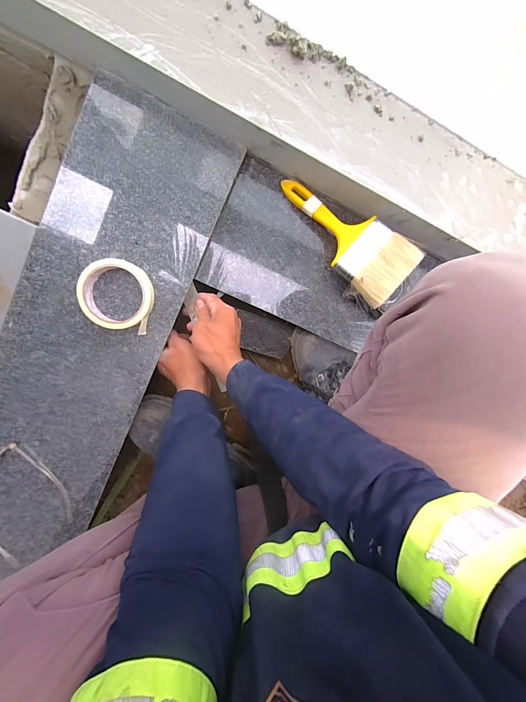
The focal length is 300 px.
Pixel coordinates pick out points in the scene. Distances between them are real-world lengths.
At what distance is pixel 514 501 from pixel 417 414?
83.1 cm

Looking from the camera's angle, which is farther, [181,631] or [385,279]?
[385,279]

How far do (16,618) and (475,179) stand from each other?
2.169 ft

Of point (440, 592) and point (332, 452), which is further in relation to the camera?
point (332, 452)

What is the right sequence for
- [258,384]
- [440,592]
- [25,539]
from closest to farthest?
[440,592] → [258,384] → [25,539]

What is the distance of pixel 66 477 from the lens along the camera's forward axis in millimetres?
463

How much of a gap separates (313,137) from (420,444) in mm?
381

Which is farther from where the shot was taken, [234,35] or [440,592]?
[234,35]

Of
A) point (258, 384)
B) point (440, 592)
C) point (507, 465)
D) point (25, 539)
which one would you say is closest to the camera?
point (440, 592)

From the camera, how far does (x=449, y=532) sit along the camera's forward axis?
18.3 centimetres

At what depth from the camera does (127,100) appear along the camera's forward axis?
1.302 ft

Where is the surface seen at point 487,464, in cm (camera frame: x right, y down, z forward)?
(16.9, 8.5, 22.2)

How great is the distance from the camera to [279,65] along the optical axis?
0.362 metres

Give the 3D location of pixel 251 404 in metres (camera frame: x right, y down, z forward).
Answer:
(-0.013, 0.062, 0.339)

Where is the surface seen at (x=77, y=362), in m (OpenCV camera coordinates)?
(-0.275, 0.018, 0.437)

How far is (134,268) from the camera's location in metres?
0.413

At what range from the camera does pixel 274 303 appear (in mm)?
477

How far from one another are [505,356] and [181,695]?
0.265 metres

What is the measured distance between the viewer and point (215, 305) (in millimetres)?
429

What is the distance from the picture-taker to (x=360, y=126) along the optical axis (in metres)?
0.383

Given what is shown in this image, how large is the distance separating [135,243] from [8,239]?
147mm

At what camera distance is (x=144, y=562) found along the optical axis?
22.8cm

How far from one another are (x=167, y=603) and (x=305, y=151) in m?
0.478
